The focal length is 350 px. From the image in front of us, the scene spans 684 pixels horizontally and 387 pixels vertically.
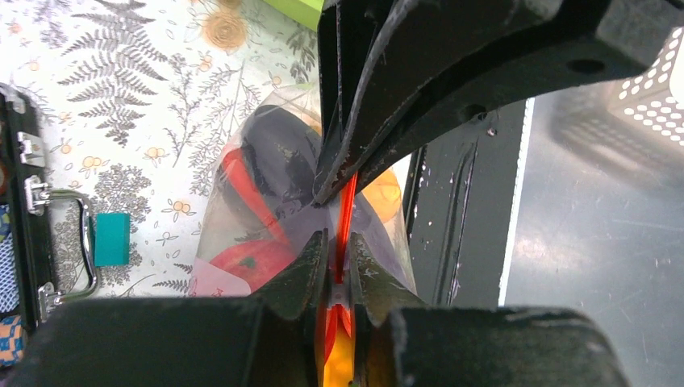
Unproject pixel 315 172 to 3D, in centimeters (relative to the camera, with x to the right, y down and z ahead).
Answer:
(-1.2, -1.1, 15.3)

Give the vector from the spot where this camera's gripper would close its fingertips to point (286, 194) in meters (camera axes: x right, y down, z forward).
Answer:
(-0.025, -0.020, 0.014)

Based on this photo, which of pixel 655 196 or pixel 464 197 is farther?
pixel 655 196

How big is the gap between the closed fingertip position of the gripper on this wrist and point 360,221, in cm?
2.4

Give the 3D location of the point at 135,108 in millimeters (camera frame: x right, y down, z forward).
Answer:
(-214, -92, 354)

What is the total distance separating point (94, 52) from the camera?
13.87 inches

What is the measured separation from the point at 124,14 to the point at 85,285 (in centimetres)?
27.9

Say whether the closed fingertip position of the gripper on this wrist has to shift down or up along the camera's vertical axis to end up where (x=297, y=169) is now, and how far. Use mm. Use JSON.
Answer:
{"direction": "up", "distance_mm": 31}

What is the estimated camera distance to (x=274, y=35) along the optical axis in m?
0.39

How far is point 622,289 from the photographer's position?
16.99 inches

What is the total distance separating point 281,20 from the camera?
0.39m

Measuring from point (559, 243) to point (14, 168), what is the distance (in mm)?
569

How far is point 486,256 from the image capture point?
1.323 feet

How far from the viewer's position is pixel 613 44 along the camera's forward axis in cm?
6.4

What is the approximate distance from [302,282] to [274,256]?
77mm

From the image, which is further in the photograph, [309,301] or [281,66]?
[281,66]

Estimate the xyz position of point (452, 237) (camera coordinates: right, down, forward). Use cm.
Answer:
(12.6, 4.7, 40.0)

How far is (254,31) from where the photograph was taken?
38.3 centimetres

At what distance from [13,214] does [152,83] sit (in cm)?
17.1

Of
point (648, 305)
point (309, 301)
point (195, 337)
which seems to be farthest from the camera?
point (648, 305)

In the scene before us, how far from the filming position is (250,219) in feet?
0.56

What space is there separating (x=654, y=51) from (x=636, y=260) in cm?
50.1

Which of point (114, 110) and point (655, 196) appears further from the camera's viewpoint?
point (655, 196)

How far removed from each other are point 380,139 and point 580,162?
1.427ft

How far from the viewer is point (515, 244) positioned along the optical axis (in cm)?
41.2

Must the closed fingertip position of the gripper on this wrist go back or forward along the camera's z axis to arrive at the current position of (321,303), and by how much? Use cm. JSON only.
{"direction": "back", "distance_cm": 6.7}

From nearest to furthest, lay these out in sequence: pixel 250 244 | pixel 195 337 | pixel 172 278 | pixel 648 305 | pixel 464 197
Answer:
pixel 195 337 → pixel 250 244 → pixel 172 278 → pixel 464 197 → pixel 648 305
